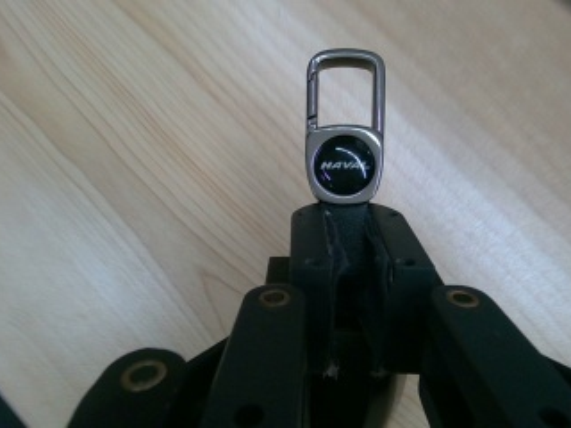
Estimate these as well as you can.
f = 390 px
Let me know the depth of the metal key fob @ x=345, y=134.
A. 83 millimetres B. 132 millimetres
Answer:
A. 83 millimetres
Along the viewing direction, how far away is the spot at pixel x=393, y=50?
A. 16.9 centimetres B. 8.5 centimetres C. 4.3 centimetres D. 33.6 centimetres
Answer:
A. 16.9 centimetres
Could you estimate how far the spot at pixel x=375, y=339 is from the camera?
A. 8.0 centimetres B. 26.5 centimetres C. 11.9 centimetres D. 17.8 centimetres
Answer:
A. 8.0 centimetres
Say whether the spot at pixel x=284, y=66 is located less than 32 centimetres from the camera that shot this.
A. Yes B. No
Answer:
A. Yes
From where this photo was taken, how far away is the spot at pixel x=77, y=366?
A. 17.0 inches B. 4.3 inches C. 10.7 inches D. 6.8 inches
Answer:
D. 6.8 inches
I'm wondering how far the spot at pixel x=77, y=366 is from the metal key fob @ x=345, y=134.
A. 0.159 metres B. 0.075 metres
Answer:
A. 0.159 metres
